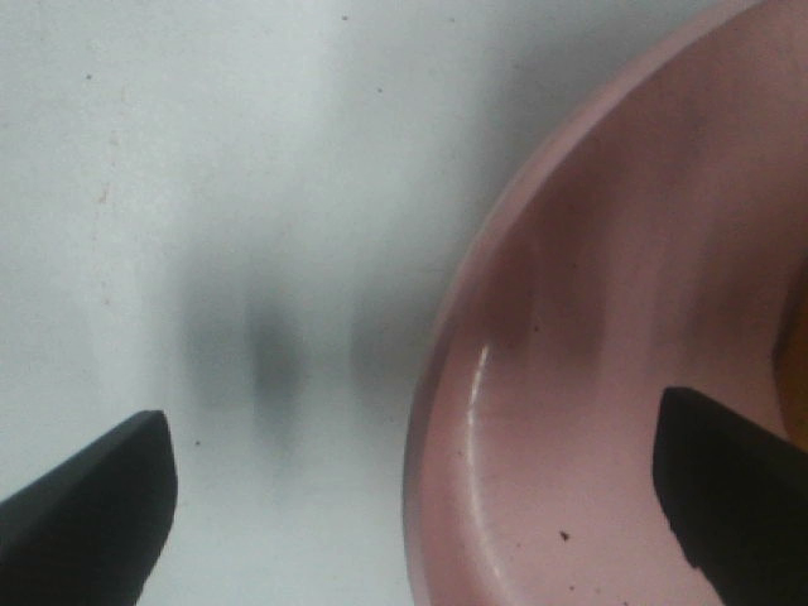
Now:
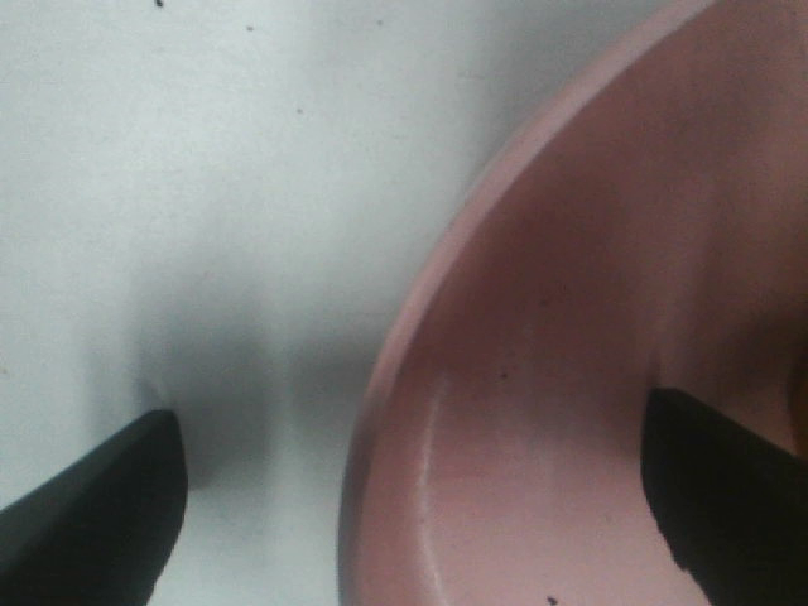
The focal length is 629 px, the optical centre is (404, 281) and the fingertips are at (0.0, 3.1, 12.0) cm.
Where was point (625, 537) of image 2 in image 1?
[627, 480]
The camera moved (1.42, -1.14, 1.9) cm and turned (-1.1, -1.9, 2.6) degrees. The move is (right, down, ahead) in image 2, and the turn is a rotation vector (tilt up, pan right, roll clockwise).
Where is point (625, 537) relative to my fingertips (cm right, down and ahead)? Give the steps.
Same point in image 1: (627, 480)
Lens distortion: small
Corrected for the turn = (627, 480) rotated by (1.1, 1.9, -2.6) degrees = (658, 458)
Parallax in y = 458 − 537 = -79 px
Pixels from centre = 458 − 281 = 177 px
Depth = (focal length × move down − pixels from centre × move ahead) / parallax = (629 × (-1.14) − 177 × 1.9) / (-79) = (-717.06 − 336.3) / (-79) = -1053.36 / (-79) = 13.3 cm
Right of the camera = (x − centre x) × depth / focal length = (625 − 404) × 13.3 / 629 = 4.7 cm
Down from the camera = (y − centre y) × depth / focal length = (537 − 281) × 13.3 / 629 = 5.4 cm
Offset = (right, down, depth) − fingertips = (4.7, 5.4, 13.3) − (0.0, 3.1, 12.0) = (4.7, 2.3, 1.3) cm
Would closing now pinch that exact spot? no
